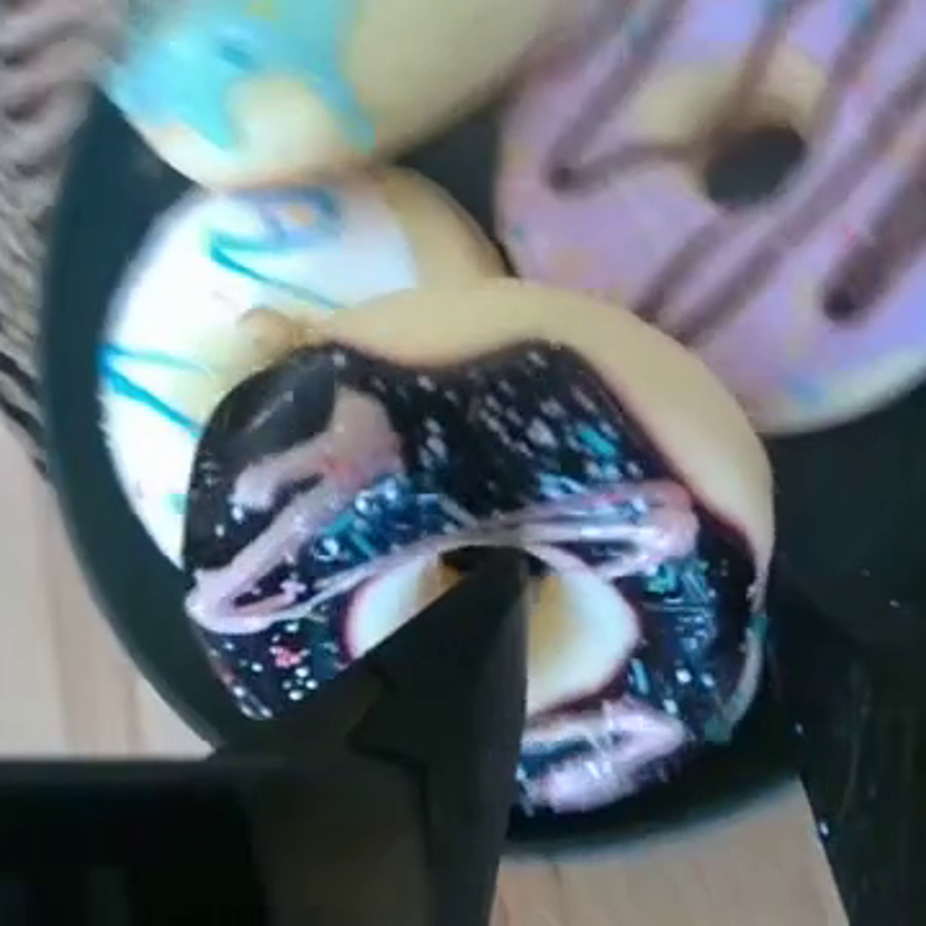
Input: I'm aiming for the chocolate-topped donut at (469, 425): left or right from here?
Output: Left
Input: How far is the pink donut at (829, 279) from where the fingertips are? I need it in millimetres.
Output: ~51 millimetres
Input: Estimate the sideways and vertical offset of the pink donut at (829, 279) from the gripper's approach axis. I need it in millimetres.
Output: Right 24 millimetres, then up 39 millimetres
